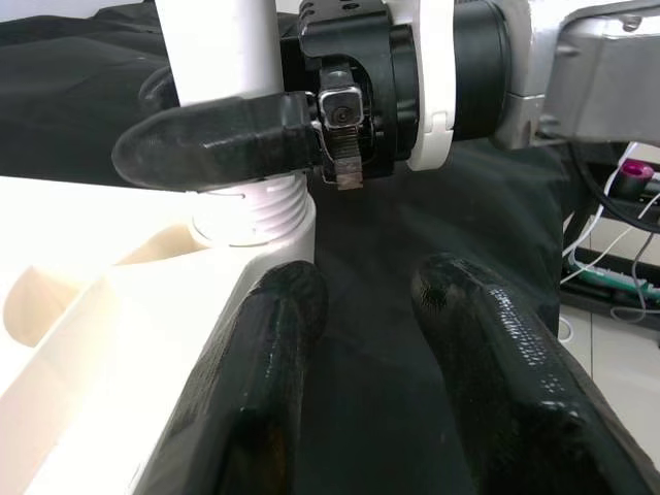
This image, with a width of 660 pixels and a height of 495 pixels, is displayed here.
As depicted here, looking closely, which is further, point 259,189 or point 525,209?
point 525,209

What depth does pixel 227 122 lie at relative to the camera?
11.4 cm

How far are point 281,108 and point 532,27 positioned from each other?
73 mm

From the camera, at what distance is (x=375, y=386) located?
170 mm

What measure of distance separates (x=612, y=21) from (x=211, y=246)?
140 mm

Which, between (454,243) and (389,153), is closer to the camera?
(389,153)

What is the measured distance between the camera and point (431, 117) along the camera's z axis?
12.3 cm

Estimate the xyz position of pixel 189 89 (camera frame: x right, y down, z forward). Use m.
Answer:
(-0.043, -0.047, 0.124)

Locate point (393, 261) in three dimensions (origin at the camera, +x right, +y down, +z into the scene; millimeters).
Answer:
(32, 8, 225)

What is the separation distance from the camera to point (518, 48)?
120mm

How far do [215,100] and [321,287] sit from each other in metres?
0.06

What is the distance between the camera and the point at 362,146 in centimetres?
12.7

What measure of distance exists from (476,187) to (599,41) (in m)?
0.15

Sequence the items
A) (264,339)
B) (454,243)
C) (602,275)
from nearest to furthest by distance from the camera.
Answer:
(264,339), (454,243), (602,275)

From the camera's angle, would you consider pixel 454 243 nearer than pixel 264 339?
No

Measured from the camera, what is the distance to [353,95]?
0.373 ft

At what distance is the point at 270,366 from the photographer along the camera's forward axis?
0.202 ft

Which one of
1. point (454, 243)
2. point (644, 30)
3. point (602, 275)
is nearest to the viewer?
point (644, 30)

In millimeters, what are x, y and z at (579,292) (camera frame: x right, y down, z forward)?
(525, 96, 891)

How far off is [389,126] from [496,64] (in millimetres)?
36

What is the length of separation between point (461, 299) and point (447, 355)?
0.046ft

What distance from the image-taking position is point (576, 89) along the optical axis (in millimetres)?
123

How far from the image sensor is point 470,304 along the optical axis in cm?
7.1
